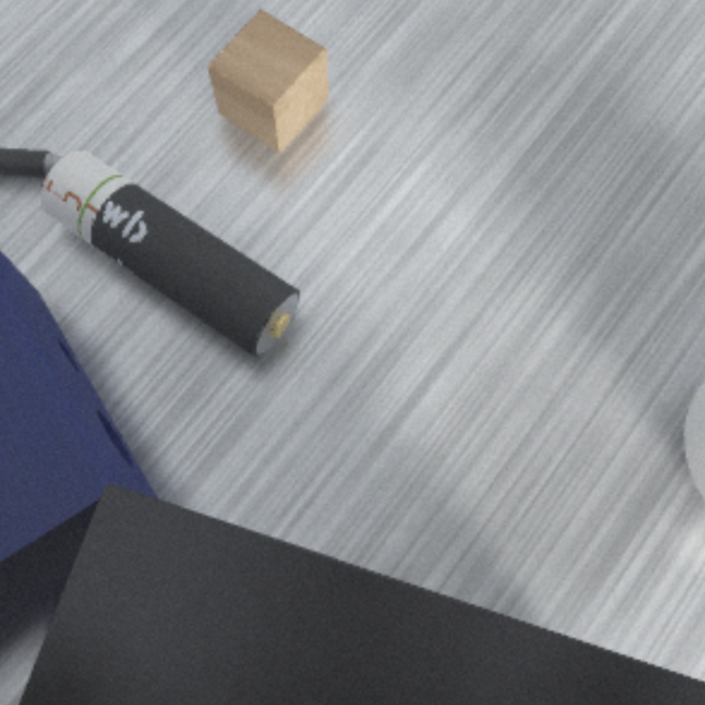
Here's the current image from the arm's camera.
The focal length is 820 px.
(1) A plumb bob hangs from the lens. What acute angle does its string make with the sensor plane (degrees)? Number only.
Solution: 72
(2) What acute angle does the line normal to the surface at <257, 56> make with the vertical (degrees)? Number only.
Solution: 0
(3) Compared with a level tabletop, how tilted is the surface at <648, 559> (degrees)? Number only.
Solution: 0
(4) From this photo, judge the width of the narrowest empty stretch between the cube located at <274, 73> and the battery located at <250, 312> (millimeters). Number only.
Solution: 31
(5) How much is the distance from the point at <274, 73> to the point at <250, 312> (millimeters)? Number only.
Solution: 60
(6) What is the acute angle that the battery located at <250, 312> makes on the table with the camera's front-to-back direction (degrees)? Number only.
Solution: 58
